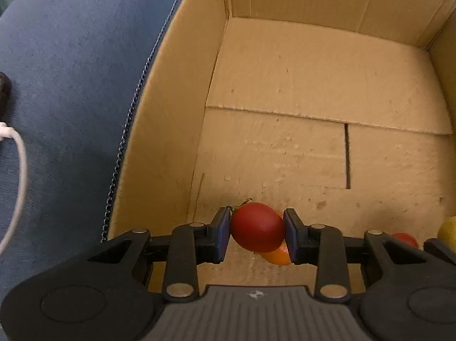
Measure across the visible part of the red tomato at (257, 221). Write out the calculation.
Physical span ≈ 2.6 cm
Edges: (256, 252), (259, 202)
Span in the image = √((259 − 256)² + (252 − 202)²) = 50 px
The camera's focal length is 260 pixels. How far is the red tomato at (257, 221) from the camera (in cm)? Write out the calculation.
Distance = focal length × physical span / span in the image = 260 × 2.6 / 50 = 13.5 cm
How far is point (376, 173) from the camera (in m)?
0.219
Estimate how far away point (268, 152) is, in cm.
22.6
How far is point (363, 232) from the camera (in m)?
0.199
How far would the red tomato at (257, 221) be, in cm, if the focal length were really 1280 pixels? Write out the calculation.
Distance = focal length × physical span / span in the image = 1280 × 2.6 / 50 = 66.6 cm
